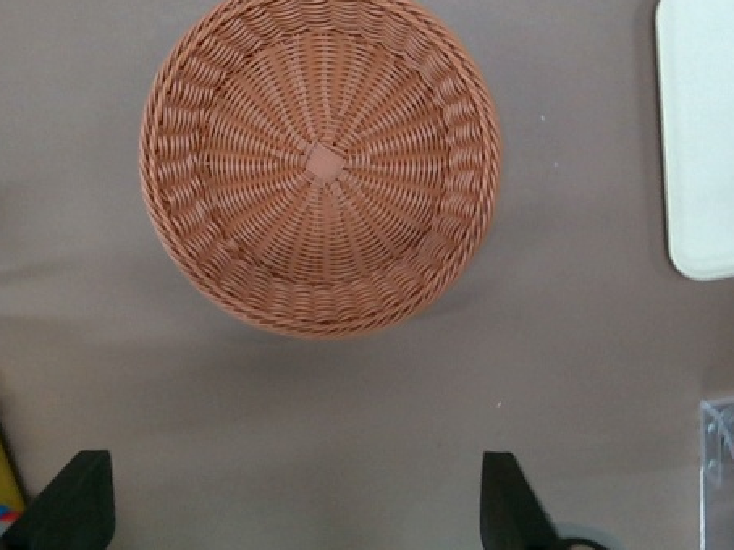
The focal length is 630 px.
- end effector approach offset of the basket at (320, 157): 40.1 cm
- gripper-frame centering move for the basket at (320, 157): 1.0 cm to the left; 7.7 cm up
